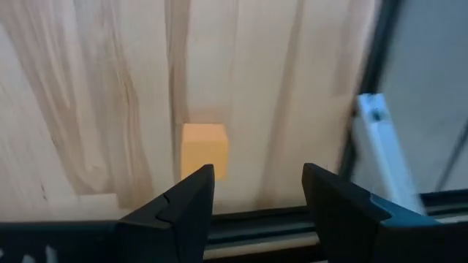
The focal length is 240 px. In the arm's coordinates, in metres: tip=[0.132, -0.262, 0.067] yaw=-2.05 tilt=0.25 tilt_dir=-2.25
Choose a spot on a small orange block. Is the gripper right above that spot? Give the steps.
Small orange block: pixel (203, 149)
Going straight down, the gripper lands at: (226, 122)
Offset right in the image ~ -0.020 m
Offset up in the image ~ -0.008 m
Image right, in the arm's axes = (cos(yaw), sin(yaw)) = (cos(-2.05), sin(-2.05)) = (-0.461, -0.887)
Image up, in the arm's axes = (-sin(yaw), cos(yaw)) = (0.887, -0.461)
Move = offset right * image right + offset up * image up = -0.020 * (-0.461, -0.887) + (-0.008) * (0.887, -0.461) = (0.002, 0.021) m
Goal = tip + move = (0.132, -0.262) + (0.002, 0.021) = (0.134, -0.241) m
Distance to move = sqrt(0.002**2 + 0.021**2) = 0.021 m
Lined up (within 0.02 m)? 0.021 >= 0.02, so no
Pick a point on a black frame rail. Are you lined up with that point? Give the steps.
Black frame rail: pixel (293, 218)
Going straight down, the gripper lands at: (226, 122)
Offset right in the image ~ 0.059 m
Offset up in the image ~ -0.097 m
Image right, in the arm's axes = (cos(yaw), sin(yaw)) = (cos(-2.05), sin(-2.05)) = (-0.461, -0.887)
Image up, in the arm's axes = (-sin(yaw), cos(yaw)) = (0.887, -0.461)
Move = offset right * image right + offset up * image up = 0.059 * (-0.461, -0.887) + (-0.097) * (0.887, -0.461) = (-0.113, -0.008) m
Goal = tip + move = (0.132, -0.262) + (-0.113, -0.008) = (0.019, -0.270) m
Distance to move = sqrt((-0.113)**2 + (-0.008)**2) = 0.113 m
Lined up (within 0.02 m)? 0.113 >= 0.02, so no
